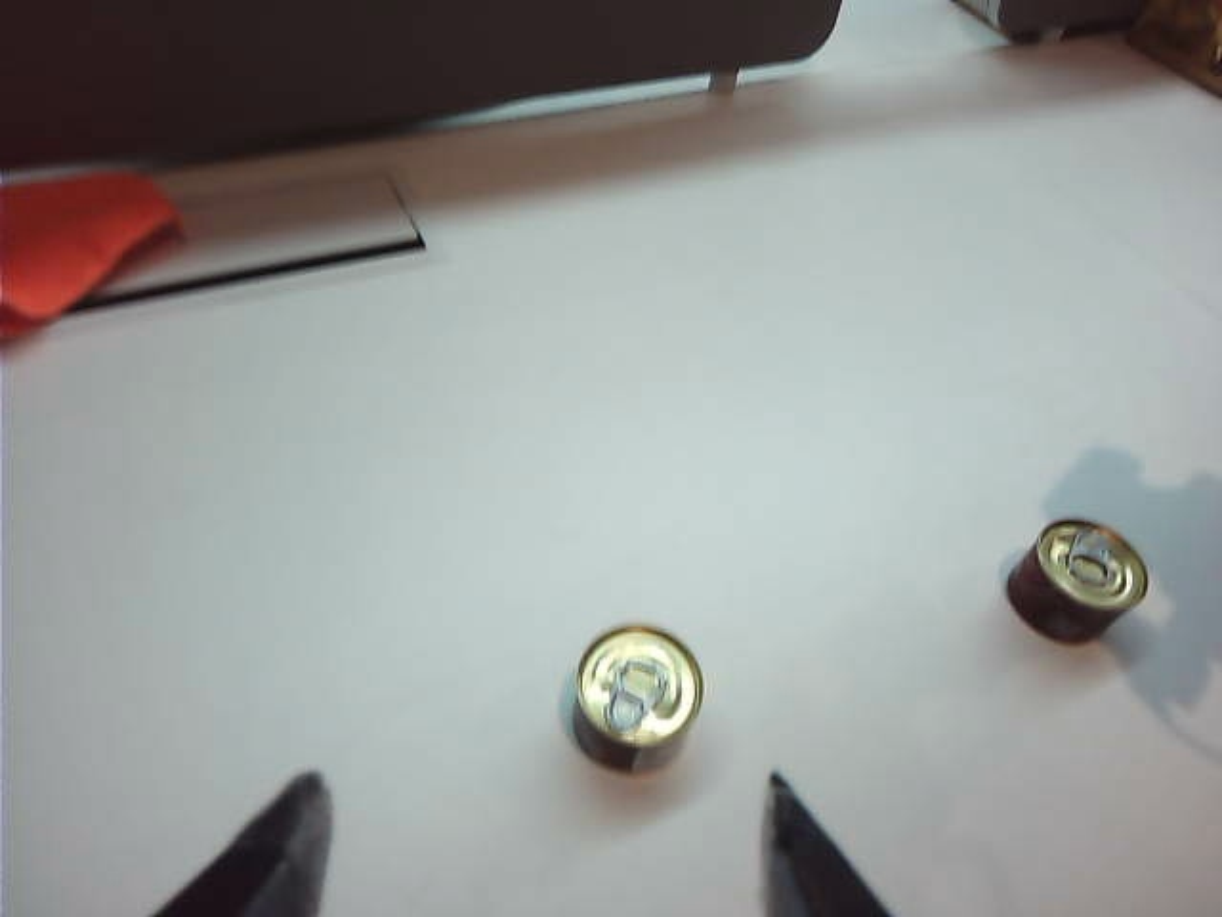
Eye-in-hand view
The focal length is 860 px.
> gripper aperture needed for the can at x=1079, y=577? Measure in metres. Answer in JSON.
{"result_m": 0.063}
